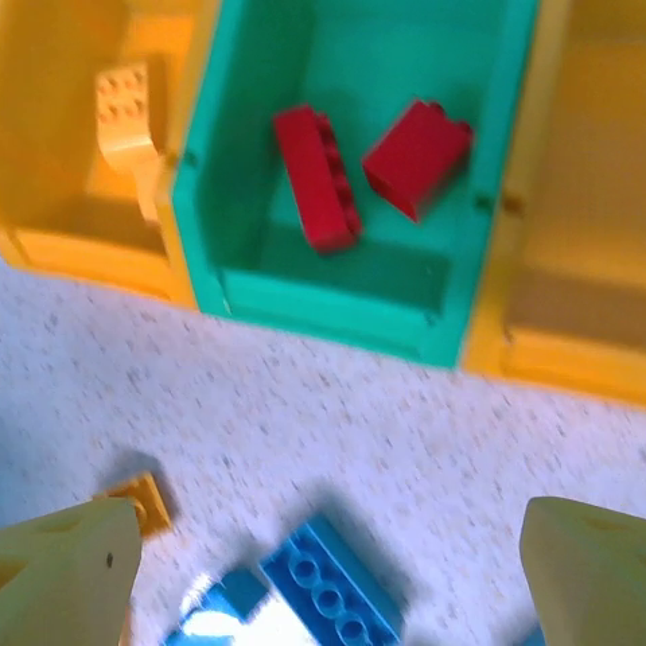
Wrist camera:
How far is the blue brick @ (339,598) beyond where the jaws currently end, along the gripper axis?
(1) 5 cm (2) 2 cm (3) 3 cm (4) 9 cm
4
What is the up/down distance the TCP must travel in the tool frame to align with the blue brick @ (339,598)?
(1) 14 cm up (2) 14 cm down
2
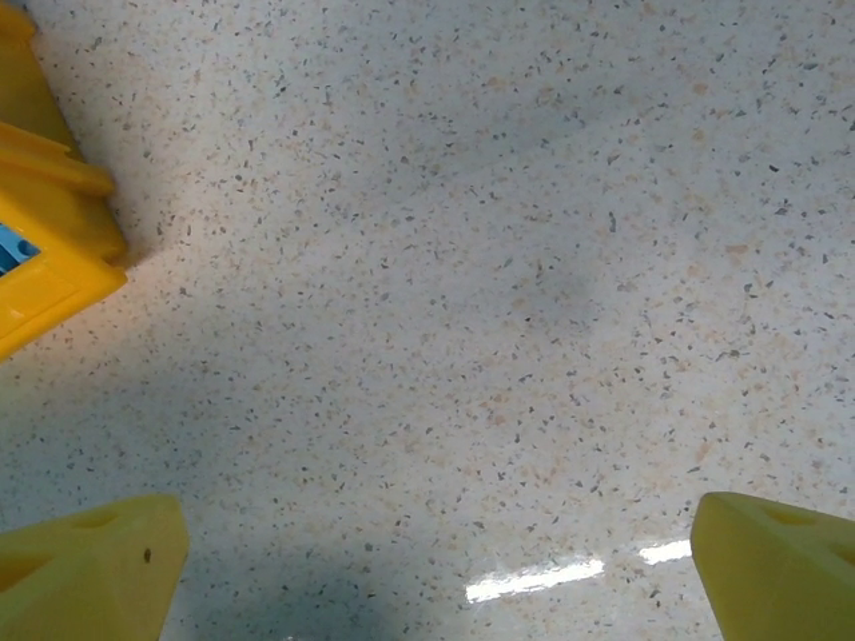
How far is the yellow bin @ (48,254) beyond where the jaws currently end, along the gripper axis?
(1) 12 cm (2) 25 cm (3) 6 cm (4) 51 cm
1
